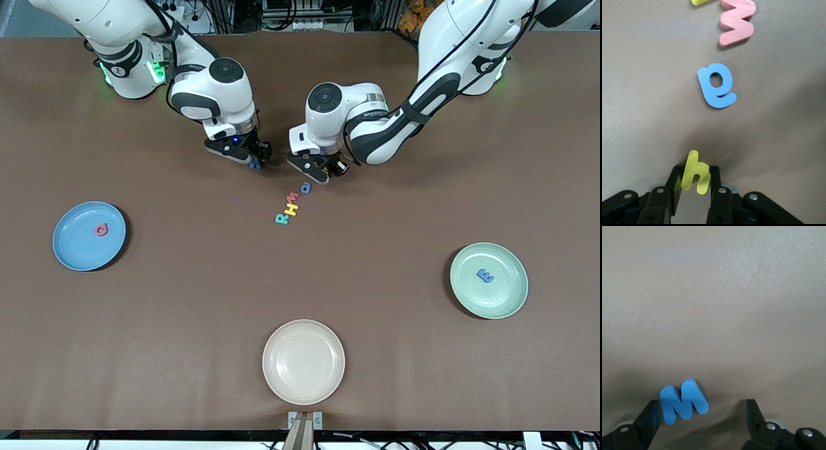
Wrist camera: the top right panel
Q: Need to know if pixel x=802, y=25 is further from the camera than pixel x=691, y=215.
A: No.
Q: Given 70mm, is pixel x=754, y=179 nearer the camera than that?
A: No.
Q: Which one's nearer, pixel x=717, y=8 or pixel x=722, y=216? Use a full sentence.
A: Checking pixel x=717, y=8 against pixel x=722, y=216, the one with less depth is pixel x=722, y=216.
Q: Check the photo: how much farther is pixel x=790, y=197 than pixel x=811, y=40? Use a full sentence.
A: Along the viewing axis, pixel x=790, y=197 lies beyond pixel x=811, y=40 by 24mm.
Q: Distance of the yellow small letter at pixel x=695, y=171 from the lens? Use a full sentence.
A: From the viewpoint of this photo, the yellow small letter at pixel x=695, y=171 is 145mm away.
